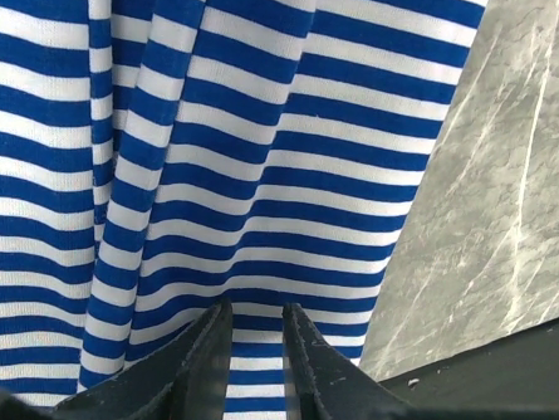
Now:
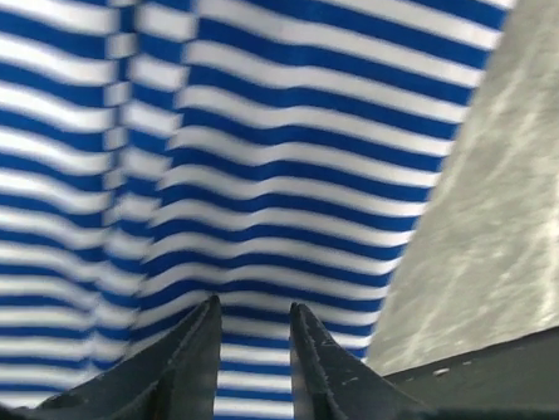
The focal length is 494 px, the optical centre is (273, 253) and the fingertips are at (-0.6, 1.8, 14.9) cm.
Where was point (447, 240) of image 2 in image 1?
[411, 253]
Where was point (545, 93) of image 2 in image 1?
[500, 105]
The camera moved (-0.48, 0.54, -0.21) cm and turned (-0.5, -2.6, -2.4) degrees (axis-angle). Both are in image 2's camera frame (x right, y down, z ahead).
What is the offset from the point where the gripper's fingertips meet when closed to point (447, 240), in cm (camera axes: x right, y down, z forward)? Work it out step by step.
In image 1: (411, 253)
Lens distortion: small
Corrected for the turn = (411, 253) rotated by (0.5, 2.6, 2.4) degrees = (435, 255)
Disparity in y = 255 - 240 = 15 px
Pixels from centre = 255 - 253 = 2 px
Depth = (focal length * move down - pixels from centre * move ahead) / disparity = (494 * 0.54 - 2 * (-0.21)) / 15 = (266.76 - (-0.42)) / 15 = 267.18 / 15 = 17.8 cm
Right of the camera = (x - centre x) * depth / focal length = (447 - 273) * 17.8 / 494 = 6.3 cm
Down from the camera = (y - centre y) * depth / focal length = (240 - 253) * 17.8 / 494 = -0.5 cm
From the fingertips = (right, down, depth) - fingertips = (6.3, -0.5, 17.8) - (-0.6, 1.8, 14.9) = (6.9, -2.3, 2.9) cm
Is that point where the fingertips would close? no
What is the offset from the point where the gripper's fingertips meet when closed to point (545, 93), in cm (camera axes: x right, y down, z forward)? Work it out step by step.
In image 1: (500, 105)
Lens distortion: small, but the point shifts too little to triangulate reliably
Depth by eye ≈ 15.2 cm
Right of the camera ≈ 8.5 cm
Down from the camera ≈ -5.0 cm
From the fingertips = (right, down, depth) - fingertips = (8.5, -5.0, 15.2) - (-0.6, 1.8, 14.9) = (9.1, -6.8, 0.3) cm
Is that point where the fingertips would close? no
